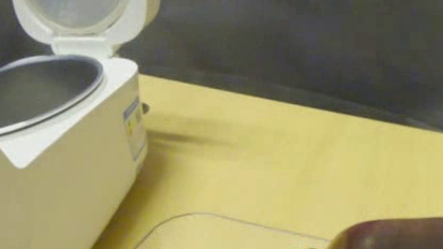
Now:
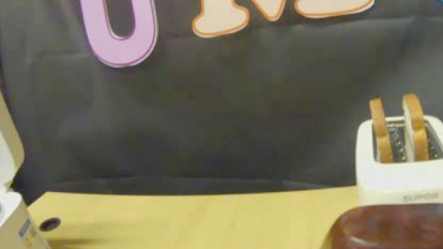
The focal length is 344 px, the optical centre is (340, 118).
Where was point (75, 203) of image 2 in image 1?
[172, 91]
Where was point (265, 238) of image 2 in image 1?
[416, 175]
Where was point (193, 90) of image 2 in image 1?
[352, 1]
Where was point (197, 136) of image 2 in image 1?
[337, 50]
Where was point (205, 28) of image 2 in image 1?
out of view
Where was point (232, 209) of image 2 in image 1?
[372, 136]
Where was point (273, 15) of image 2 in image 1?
out of view
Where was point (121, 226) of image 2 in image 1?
[230, 128]
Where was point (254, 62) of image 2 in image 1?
out of view
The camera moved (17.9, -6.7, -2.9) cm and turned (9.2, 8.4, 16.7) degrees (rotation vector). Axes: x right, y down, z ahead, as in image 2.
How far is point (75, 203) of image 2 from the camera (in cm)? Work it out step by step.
In image 1: (172, 91)
Lens distortion: too large to triangulate
Depth by eye ≈ 58.1 cm
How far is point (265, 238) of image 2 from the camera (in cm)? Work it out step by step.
In image 1: (416, 175)
Lens distortion: too large to triangulate
Depth by eye ≈ 47.6 cm
